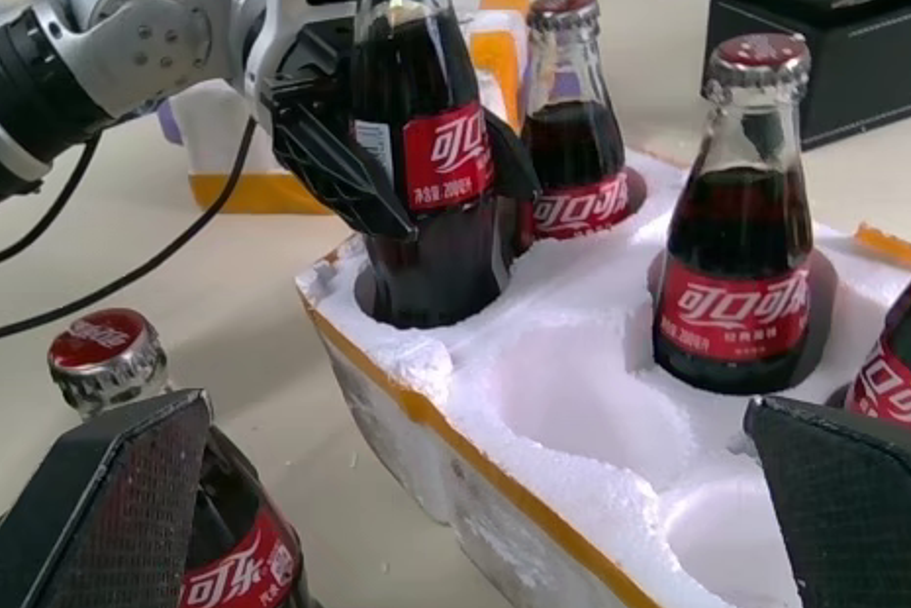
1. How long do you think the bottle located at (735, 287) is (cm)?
11.8 centimetres
